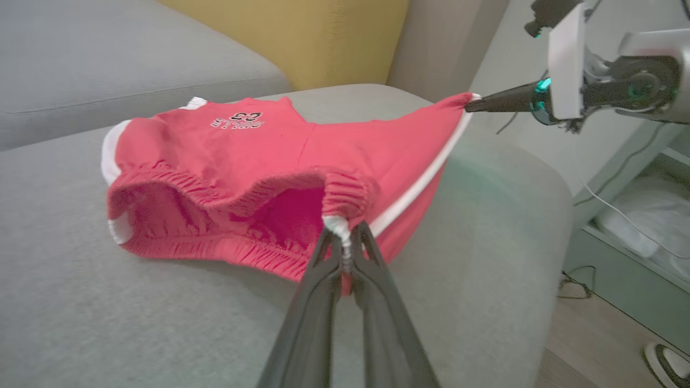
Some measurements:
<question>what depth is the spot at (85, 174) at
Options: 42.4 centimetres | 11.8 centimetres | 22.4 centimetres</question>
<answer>22.4 centimetres</answer>
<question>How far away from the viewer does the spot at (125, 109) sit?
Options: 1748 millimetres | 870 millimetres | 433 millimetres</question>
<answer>433 millimetres</answer>
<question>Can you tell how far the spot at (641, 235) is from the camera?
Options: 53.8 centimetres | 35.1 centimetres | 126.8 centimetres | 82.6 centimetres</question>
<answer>82.6 centimetres</answer>
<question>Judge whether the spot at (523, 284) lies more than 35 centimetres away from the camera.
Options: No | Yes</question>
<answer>No</answer>
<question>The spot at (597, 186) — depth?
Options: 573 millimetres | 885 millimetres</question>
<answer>885 millimetres</answer>
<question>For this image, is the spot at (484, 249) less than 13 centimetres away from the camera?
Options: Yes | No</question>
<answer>No</answer>
